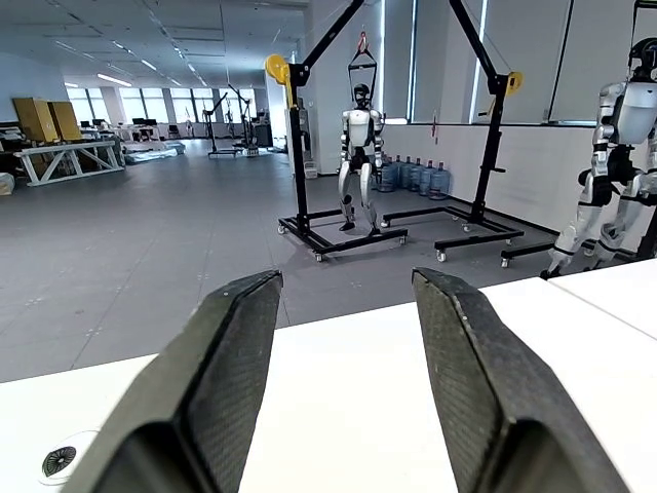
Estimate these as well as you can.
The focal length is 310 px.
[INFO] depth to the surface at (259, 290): 8.1 cm
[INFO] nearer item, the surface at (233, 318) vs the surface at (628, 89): the surface at (233, 318)
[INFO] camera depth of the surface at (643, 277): 56.6 cm
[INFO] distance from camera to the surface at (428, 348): 8.5 cm
